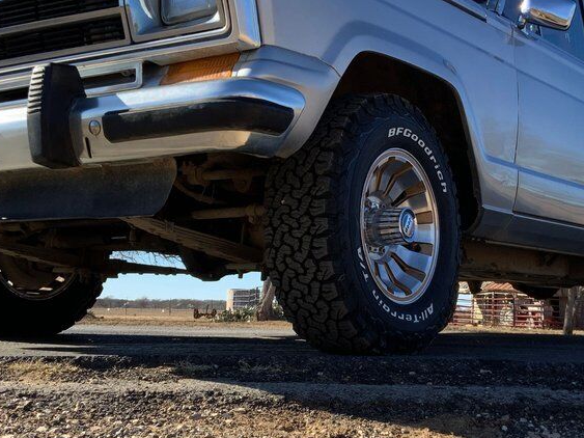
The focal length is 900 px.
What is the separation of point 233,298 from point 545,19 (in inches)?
966

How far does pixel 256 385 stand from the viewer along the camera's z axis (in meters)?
2.96

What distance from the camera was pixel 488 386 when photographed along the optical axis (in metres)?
3.17

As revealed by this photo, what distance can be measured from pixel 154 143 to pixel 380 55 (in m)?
1.18

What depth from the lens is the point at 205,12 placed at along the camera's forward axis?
10.6ft

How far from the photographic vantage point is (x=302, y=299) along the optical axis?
10.9ft

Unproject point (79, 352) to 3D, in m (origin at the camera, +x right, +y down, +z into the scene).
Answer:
(-0.93, 0.58, 3.99)

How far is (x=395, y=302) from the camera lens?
141 inches

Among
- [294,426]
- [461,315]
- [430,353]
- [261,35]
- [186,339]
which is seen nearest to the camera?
[294,426]

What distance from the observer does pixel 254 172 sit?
3.50 meters

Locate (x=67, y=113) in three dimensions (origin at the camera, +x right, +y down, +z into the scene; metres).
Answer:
(-0.79, -0.37, 3.21)

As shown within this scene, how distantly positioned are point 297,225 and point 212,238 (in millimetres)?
624

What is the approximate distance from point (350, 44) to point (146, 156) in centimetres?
92

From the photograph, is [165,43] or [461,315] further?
[461,315]

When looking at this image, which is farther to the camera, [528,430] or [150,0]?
[150,0]

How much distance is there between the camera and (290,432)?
255 cm

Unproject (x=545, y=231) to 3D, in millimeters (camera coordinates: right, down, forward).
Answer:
(1356, 69, 4758)

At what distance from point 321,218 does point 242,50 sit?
2.17 feet

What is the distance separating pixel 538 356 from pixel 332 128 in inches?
71.7

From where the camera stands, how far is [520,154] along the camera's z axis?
4436 millimetres

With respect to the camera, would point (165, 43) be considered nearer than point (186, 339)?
Yes

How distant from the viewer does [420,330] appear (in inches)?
145

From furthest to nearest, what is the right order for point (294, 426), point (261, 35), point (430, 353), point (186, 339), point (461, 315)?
point (461, 315) → point (186, 339) → point (430, 353) → point (261, 35) → point (294, 426)
